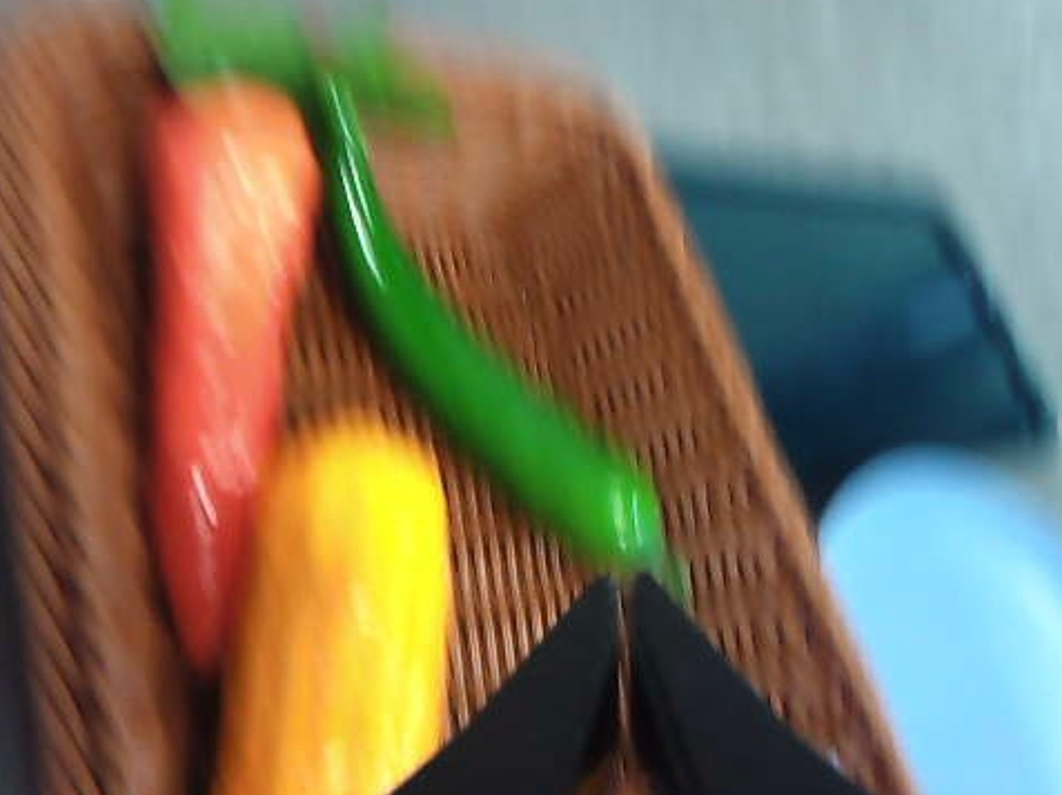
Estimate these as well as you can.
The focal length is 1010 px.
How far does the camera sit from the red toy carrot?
25.2 centimeters
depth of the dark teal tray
47.7 centimeters
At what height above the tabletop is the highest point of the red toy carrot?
7.2 centimeters
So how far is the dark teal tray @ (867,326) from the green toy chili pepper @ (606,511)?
22.9 centimeters
